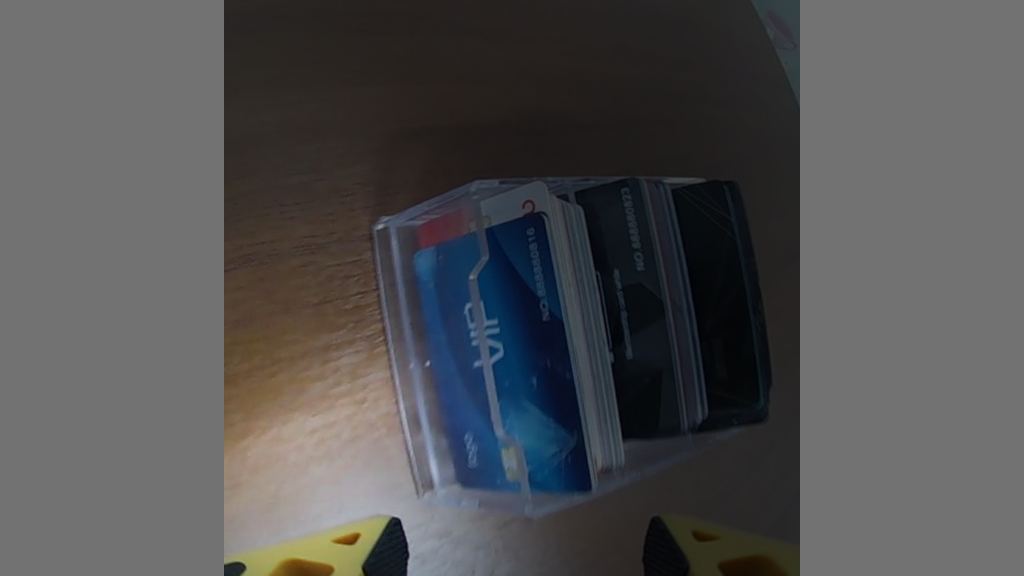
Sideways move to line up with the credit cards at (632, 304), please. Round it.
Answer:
Relative to the jaws, the side-to-side position of the credit cards at (632, 304) is 3 centimeters to the right.
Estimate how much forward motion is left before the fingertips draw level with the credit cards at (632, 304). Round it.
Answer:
For the fingertips to be even with the credit cards at (632, 304), the arm must advance 7 centimeters.
